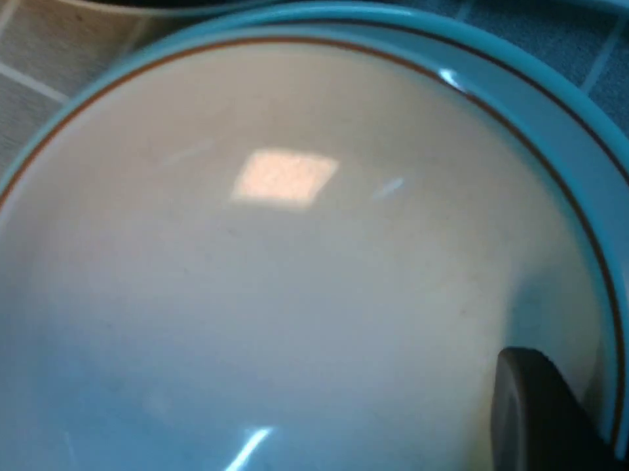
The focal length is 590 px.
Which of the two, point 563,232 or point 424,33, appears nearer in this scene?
point 563,232

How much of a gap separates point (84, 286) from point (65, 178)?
0.03m

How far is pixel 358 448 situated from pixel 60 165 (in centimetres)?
9.7

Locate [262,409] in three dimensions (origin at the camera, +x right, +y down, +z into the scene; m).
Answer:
(-0.013, 0.042, 0.144)

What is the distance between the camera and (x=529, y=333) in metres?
0.13

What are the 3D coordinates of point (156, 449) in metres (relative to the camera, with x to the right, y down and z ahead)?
(-0.038, 0.052, 0.144)

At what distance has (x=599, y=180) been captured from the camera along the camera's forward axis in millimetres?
143

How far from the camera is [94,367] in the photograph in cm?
14.6

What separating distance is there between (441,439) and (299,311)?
45 mm

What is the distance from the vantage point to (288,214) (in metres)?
0.14

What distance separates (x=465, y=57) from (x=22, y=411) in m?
0.14

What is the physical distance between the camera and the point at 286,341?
145 mm

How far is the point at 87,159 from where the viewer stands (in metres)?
0.14

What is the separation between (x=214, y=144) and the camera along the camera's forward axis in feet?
0.46

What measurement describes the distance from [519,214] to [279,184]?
5.6cm

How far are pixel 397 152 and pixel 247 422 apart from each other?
7.4 cm

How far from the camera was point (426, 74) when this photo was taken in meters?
0.13

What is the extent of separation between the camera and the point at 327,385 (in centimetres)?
14.4

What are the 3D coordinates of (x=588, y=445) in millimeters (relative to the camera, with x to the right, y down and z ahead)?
(40, 30, 84)
